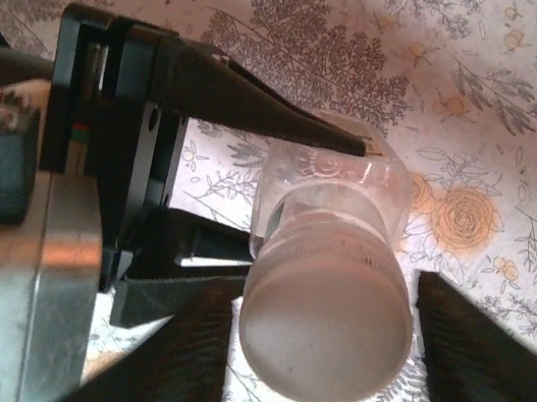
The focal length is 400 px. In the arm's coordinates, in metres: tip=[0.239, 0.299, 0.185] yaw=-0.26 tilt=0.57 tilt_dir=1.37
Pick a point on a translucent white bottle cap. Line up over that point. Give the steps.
Translucent white bottle cap: at (325, 310)
Going straight down, the gripper lands at: (324, 294)
Error right in the picture ≈ 0.001 m
Error up in the picture ≈ -0.001 m
Picture right, in the arm's axes = (cos(yaw), sin(yaw)) = (cos(-0.26), sin(-0.26)) = (0.966, -0.257)
Picture up, in the arm's axes = (-sin(yaw), cos(yaw)) = (0.257, 0.966)
Move = error right × picture right + error up × picture up = 0.001 × (0.966, -0.257) + (-0.001) × (0.257, 0.966) = (0.001, -0.001) m
New position = tip + move = (0.239, 0.299) + (0.001, -0.001) = (0.240, 0.298) m
Distance to move = √(0.001² + (-0.001)²) = 0.001 m
Lined up before the move (within 0.02 m)? 0.001 < 0.02, so yes
